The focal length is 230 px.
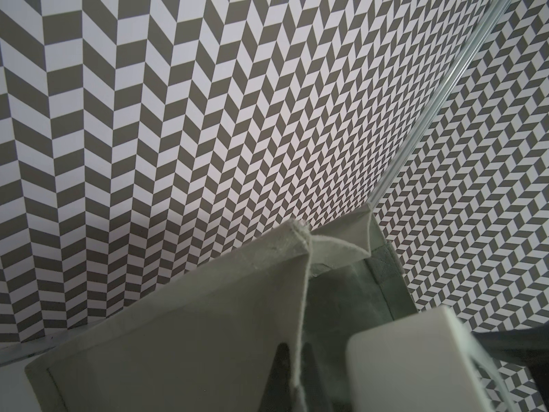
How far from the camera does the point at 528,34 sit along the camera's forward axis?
1.783ft

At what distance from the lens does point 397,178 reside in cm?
74.9

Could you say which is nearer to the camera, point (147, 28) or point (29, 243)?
point (147, 28)

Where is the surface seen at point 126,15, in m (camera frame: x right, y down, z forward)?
(-0.136, -0.163, 0.226)

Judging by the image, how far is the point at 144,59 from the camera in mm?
250

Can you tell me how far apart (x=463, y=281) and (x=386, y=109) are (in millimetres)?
507

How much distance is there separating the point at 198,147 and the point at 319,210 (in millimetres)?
403

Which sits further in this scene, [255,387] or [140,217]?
[140,217]

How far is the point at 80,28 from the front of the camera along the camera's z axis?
21.4 centimetres

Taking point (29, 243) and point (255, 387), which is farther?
point (29, 243)

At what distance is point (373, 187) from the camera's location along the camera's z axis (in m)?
0.774

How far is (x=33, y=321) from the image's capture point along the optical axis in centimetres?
32.6

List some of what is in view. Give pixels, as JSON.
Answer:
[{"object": "canvas bag", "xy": [183, 338]}, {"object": "white digital alarm clock", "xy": [407, 363]}]

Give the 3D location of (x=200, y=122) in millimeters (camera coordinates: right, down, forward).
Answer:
(-99, -104, 320)

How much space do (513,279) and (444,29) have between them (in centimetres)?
59.5

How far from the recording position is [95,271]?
1.128 ft

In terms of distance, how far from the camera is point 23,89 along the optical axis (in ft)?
0.697

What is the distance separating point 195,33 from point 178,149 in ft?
0.418
